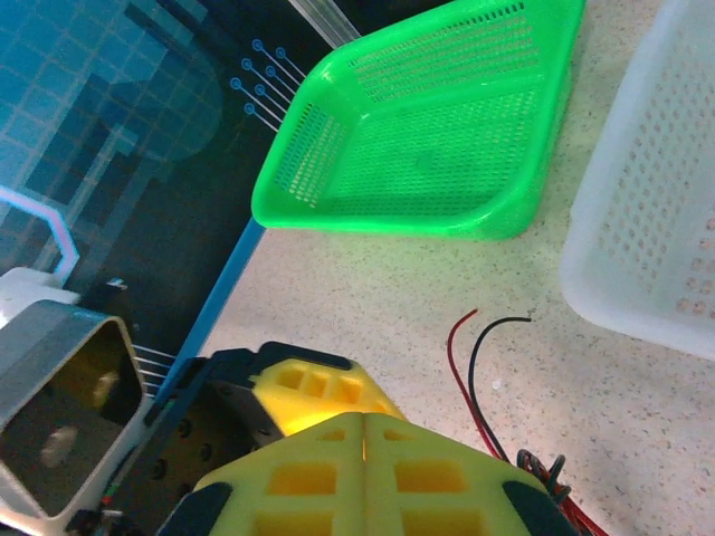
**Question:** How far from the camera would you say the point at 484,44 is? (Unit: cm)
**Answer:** Approx. 46.6 cm

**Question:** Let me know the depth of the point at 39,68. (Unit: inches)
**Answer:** Approx. 21.2 in

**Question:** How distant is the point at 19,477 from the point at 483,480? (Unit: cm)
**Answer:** Approx. 11.2 cm

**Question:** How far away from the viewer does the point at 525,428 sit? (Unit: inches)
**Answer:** Approx. 13.3 in

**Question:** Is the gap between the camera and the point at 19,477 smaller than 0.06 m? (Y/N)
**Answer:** N

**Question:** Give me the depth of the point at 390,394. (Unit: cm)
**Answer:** Approx. 43.0 cm

